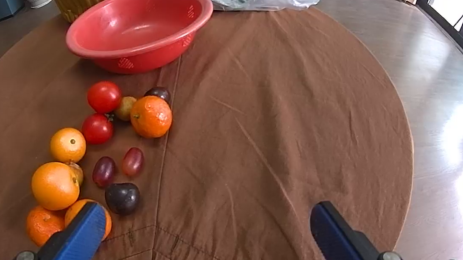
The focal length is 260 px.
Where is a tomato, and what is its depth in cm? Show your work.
Position in the image: (103, 97)
Opposite edges: (91, 108), (117, 85)
Apparent span = sqrt((117 - 91)^2 + (108 - 85)^2) = 35 px
Physical span: about 3.2 cm
Distance from the camera = focal length * physical span / apparent span = 260 * 3.2 / 35 = 23.8 cm
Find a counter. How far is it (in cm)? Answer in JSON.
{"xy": [291, 113], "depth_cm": 26.2}
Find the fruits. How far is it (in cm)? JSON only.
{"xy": [104, 172], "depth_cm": 21.1}
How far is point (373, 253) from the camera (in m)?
0.065
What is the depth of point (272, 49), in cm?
33.5
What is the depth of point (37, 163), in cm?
23.3
